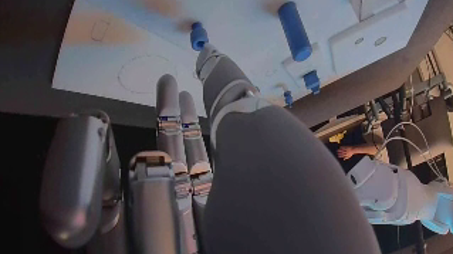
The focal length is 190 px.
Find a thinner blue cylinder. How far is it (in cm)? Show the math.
Pixel: (298, 43)
Opposite edges: (285, 3), (304, 59)
Size in pixels = sqrt((304 - 285)**2 + (59 - 3)**2) = 59 px
Physical size ~ 4.3 cm
Distance = focal length * physical size / size in pixels = 190 * 4.3 / 59 = 13.8 cm
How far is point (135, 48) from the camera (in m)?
0.15
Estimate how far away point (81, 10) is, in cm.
9.8
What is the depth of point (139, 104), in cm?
23.9
